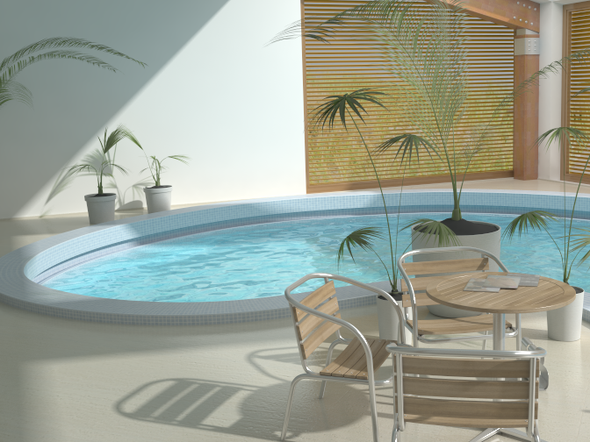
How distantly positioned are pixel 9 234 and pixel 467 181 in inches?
299

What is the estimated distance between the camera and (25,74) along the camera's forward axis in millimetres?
10848

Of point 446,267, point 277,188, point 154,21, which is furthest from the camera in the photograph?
point 277,188

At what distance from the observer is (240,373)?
188 inches

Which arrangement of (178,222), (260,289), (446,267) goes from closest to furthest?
(446,267) → (260,289) → (178,222)

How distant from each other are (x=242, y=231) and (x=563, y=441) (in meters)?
7.59

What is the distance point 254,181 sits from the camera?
1222 cm

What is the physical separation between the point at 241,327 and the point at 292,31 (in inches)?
292

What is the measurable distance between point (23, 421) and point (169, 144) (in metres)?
7.81

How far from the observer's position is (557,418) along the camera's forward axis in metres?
3.94

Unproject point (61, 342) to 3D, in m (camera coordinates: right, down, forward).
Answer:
(-1.61, 0.84, 5.50)

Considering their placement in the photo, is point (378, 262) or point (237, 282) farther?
point (378, 262)

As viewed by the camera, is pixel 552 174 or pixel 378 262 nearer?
pixel 378 262

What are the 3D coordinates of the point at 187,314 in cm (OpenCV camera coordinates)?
(-79, 69, 578)

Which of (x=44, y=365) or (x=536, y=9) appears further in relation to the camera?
(x=536, y=9)

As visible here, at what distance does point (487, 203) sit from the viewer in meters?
11.7

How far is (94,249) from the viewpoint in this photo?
31.4 ft

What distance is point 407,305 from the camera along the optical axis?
14.8 ft

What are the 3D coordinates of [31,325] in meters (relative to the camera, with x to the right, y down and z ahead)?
(-1.97, 0.78, 5.92)

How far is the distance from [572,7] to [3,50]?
8934 millimetres

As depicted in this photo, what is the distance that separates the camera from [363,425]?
13.0ft

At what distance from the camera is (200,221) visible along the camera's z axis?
10899mm

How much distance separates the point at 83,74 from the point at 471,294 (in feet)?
28.6
